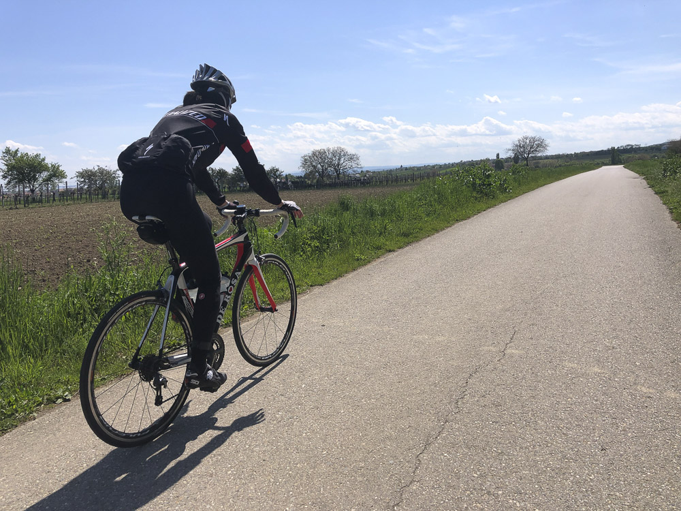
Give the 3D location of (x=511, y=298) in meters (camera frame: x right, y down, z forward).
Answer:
(2.17, 0.54, 5.80)

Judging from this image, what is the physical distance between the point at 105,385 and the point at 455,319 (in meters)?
3.53

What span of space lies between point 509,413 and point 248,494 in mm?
1791

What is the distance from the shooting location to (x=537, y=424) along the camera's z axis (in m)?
2.97

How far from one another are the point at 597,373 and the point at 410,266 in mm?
4403

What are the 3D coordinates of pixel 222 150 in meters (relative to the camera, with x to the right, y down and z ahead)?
(-0.84, -0.75, 3.25)

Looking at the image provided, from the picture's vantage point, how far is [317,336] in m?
4.77

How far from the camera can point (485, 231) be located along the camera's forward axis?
37.0 feet

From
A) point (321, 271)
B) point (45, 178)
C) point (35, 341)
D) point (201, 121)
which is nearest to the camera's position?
point (201, 121)

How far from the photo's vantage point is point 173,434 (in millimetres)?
3055

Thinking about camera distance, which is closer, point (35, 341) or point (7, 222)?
point (35, 341)

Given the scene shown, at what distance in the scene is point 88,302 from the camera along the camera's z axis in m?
5.23

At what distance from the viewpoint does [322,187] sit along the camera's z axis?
71375mm

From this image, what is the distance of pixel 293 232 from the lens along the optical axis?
962 cm

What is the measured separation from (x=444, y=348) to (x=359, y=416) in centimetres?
144

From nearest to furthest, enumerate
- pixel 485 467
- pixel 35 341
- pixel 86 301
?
pixel 485 467, pixel 35 341, pixel 86 301

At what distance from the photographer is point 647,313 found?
503cm

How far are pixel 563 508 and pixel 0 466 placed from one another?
314cm

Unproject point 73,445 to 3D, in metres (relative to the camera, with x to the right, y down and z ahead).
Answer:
(-1.70, 1.21, 2.92)

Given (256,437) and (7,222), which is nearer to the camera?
(256,437)

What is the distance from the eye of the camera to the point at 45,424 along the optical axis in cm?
319

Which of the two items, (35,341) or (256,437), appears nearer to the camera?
(256,437)

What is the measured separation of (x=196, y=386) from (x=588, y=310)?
4.35 metres
